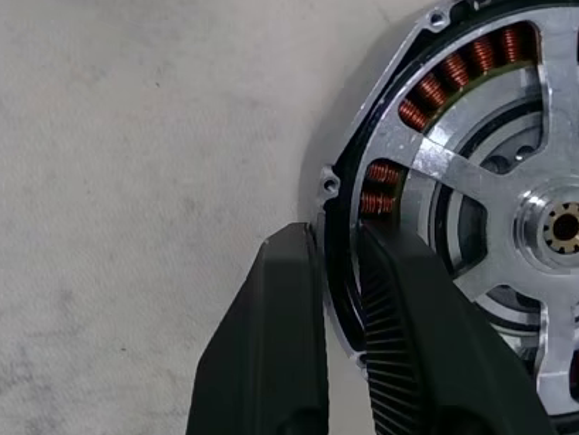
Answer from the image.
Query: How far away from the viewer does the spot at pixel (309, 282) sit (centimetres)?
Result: Approx. 8 cm.
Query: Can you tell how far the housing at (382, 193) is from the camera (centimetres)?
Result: Approx. 10 cm.
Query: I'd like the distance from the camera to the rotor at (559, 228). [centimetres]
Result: Approx. 10 cm.
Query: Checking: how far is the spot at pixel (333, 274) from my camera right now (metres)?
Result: Approx. 0.10 m.
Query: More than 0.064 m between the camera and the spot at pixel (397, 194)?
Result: Yes.
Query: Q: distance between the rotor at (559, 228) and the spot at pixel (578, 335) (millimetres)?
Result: Approx. 22 mm.
